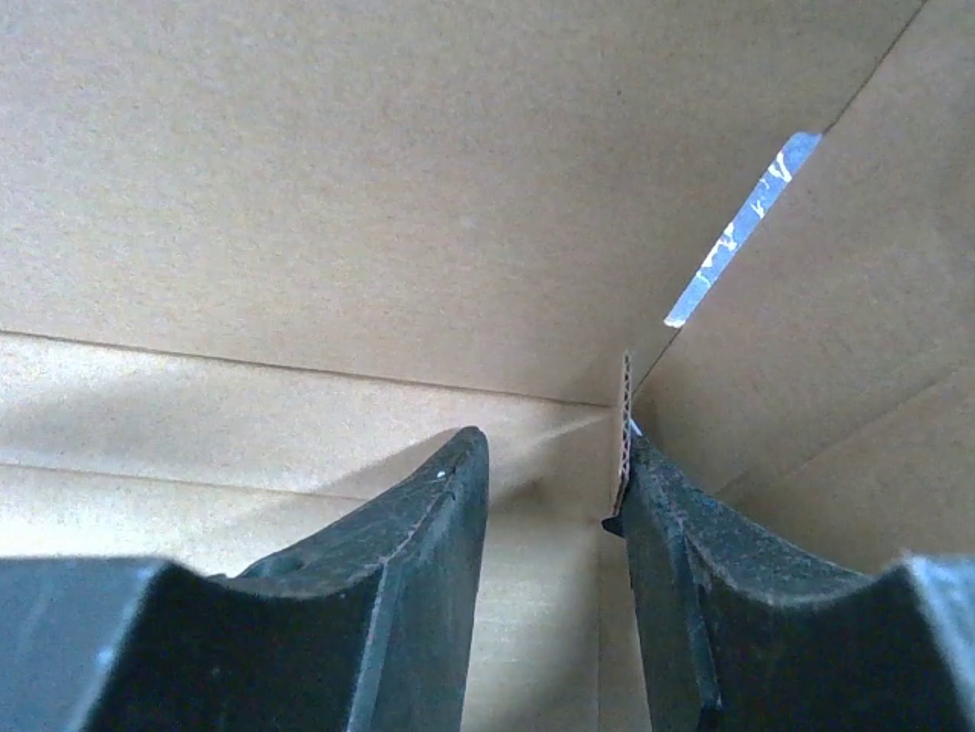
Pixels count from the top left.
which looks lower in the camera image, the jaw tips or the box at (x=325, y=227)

The jaw tips

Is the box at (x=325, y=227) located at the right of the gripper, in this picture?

No

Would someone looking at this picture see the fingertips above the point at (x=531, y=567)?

Yes

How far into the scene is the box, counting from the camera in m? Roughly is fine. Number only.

0.10

